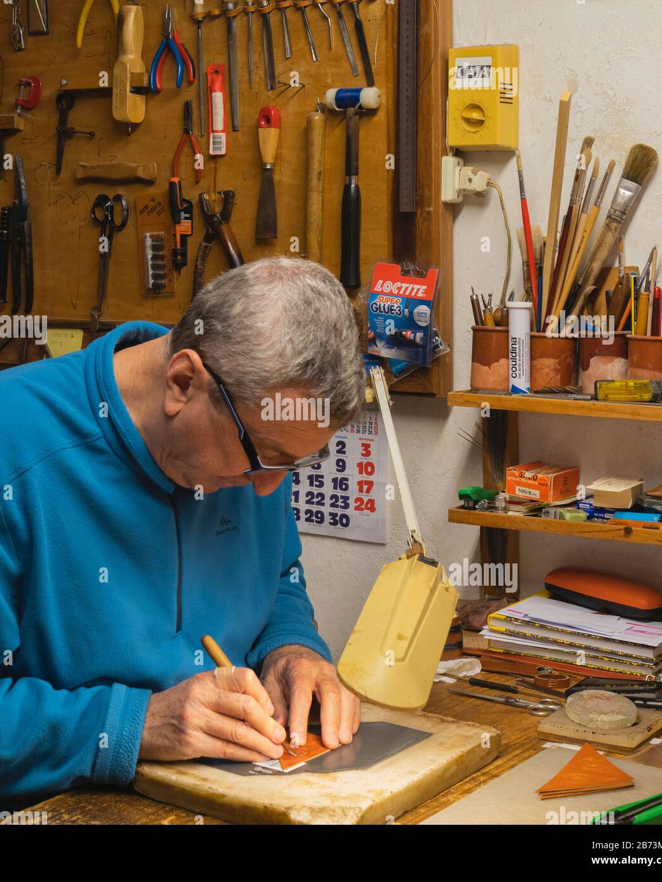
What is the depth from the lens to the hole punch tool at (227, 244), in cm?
268.2
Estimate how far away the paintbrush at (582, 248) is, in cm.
212.7
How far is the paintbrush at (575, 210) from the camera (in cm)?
212.9
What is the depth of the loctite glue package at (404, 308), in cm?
239.5
